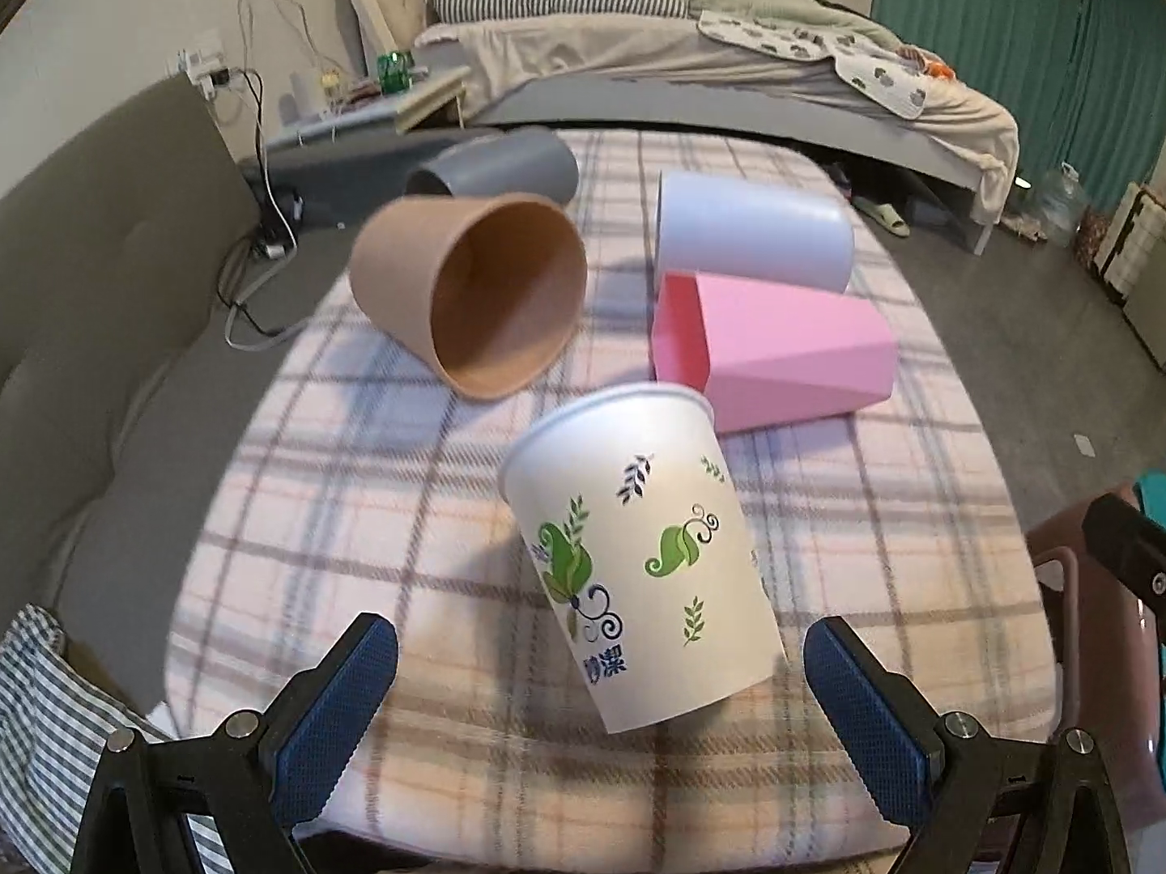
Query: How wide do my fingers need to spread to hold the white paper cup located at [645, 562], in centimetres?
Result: 5.6 cm
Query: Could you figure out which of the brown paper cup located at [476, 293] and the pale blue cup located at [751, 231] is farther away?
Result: the brown paper cup
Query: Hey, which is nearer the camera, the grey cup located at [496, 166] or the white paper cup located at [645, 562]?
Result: the white paper cup
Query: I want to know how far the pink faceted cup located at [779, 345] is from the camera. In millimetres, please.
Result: 164 mm
